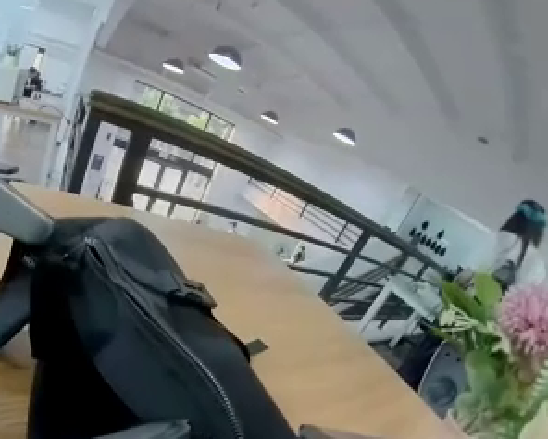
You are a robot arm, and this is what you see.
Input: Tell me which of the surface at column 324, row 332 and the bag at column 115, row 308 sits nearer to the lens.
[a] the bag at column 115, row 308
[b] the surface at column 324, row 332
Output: a
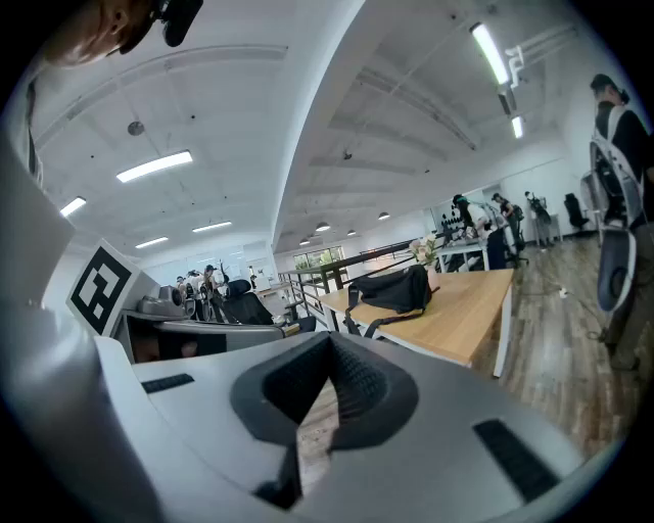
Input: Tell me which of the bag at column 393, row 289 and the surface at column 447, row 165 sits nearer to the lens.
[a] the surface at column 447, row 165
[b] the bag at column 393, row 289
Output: b
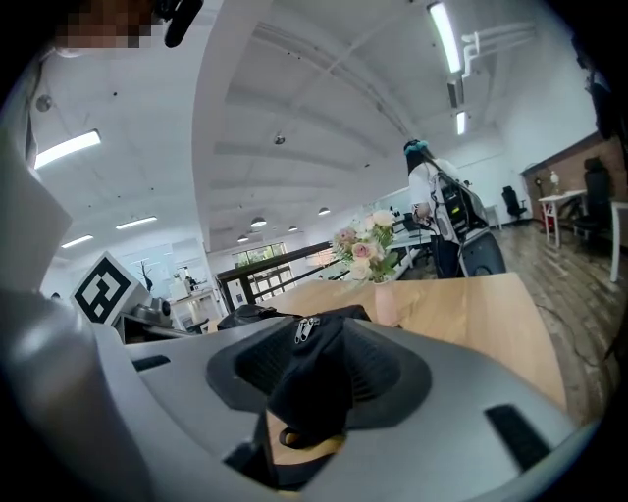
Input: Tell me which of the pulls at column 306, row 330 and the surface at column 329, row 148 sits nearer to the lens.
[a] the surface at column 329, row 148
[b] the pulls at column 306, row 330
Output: b
